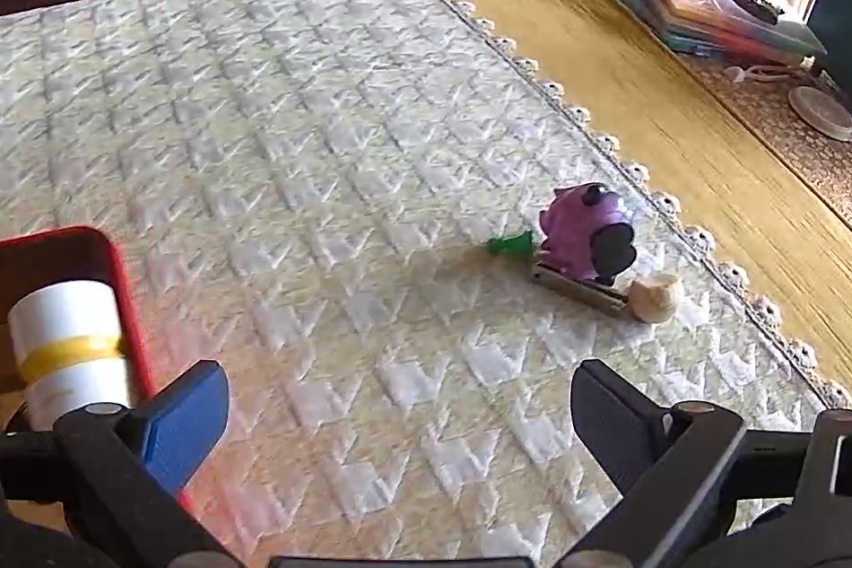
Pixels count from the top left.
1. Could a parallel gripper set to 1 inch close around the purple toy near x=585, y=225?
no
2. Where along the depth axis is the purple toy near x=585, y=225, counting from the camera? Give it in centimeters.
Around 33.5 centimeters.
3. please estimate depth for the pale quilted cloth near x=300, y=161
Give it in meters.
It's 0.403 meters away.
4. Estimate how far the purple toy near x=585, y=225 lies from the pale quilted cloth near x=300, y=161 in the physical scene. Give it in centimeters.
The distance is about 17.3 centimeters.
